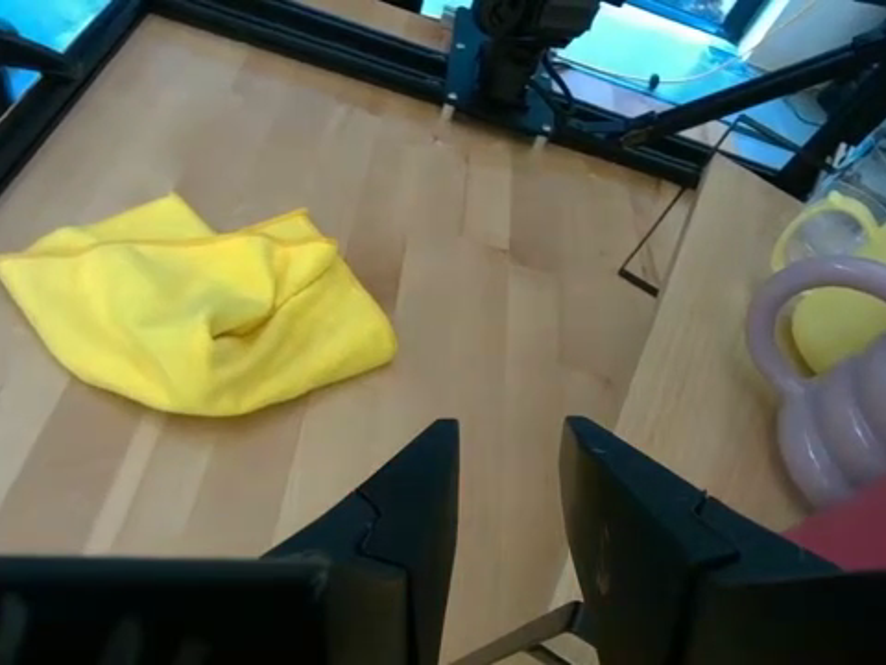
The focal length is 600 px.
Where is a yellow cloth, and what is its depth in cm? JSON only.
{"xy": [205, 322], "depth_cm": 34.6}
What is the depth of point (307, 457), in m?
0.382
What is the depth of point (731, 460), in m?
0.293
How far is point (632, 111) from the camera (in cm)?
76.5
